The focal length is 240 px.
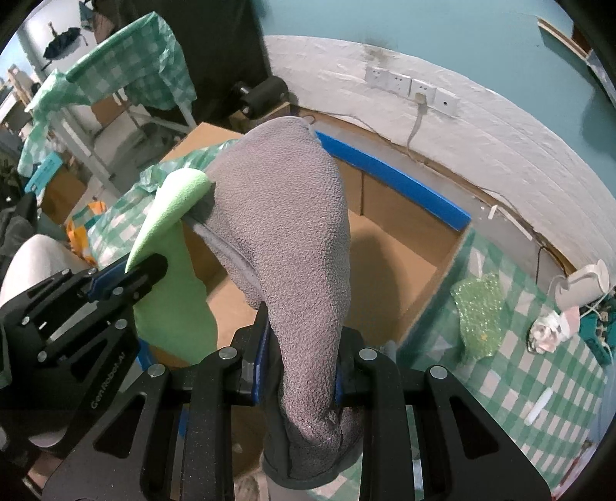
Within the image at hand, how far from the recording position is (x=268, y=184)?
120mm

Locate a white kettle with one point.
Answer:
(581, 285)

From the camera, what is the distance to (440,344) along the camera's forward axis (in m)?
0.217

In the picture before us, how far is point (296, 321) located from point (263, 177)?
7.6cm

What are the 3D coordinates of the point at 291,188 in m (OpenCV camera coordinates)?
(-0.003, -0.030, 0.115)

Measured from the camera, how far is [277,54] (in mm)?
783

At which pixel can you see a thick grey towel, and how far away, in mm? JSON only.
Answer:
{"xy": [285, 216], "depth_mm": 110}

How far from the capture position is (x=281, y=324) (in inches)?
3.79

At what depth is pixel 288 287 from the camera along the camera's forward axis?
0.100m

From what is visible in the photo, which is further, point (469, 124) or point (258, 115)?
point (258, 115)

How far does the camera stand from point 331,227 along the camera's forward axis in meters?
0.103

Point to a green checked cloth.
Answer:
(520, 347)

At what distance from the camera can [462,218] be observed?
0.171 meters

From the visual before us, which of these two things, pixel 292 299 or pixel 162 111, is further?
pixel 162 111

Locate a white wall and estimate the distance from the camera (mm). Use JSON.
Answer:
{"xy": [462, 127], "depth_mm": 563}

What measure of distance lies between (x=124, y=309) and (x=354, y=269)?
0.245m

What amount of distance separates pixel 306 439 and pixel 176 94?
31.78 inches

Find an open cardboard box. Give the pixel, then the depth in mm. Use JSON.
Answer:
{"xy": [404, 262], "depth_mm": 272}

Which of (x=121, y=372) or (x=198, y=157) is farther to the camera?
(x=198, y=157)

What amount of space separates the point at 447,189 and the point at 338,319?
2.877ft

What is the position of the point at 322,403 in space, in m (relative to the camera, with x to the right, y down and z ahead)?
(0.009, 0.058, 0.077)

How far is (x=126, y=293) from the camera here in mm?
106
